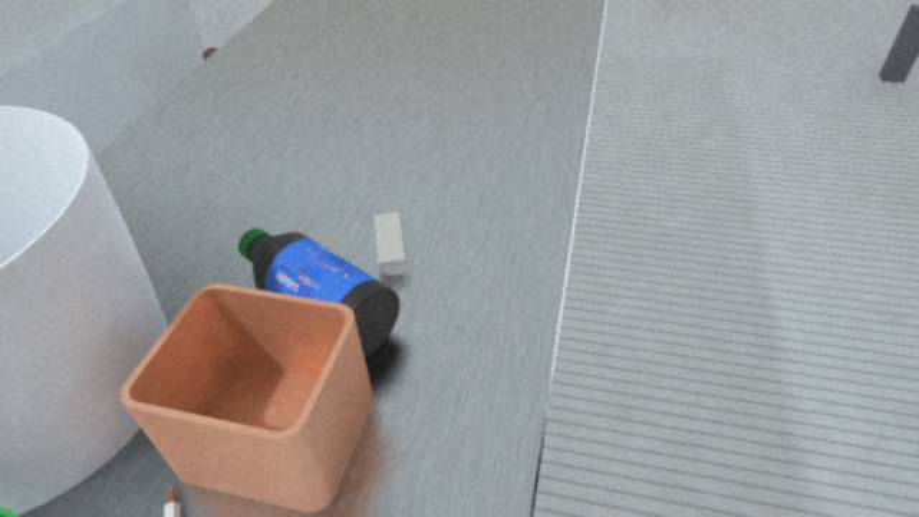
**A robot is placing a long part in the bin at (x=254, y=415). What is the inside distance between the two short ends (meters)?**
0.111

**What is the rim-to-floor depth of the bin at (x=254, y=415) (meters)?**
0.090

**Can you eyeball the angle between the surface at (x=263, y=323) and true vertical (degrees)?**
0

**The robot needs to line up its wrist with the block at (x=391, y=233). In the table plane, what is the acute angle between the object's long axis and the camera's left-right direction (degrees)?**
81

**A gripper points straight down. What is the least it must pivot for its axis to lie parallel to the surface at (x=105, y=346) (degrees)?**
4

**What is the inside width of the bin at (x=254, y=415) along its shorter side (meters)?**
0.095

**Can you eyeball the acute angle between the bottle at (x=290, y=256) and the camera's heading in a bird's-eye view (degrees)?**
48

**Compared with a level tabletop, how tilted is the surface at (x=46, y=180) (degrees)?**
87

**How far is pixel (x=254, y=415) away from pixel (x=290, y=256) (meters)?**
0.128

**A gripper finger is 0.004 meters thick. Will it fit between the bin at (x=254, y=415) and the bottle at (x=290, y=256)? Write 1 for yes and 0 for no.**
1

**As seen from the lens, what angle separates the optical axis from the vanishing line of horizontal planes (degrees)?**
44

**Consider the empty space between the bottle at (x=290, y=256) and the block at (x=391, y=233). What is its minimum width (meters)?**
0.031

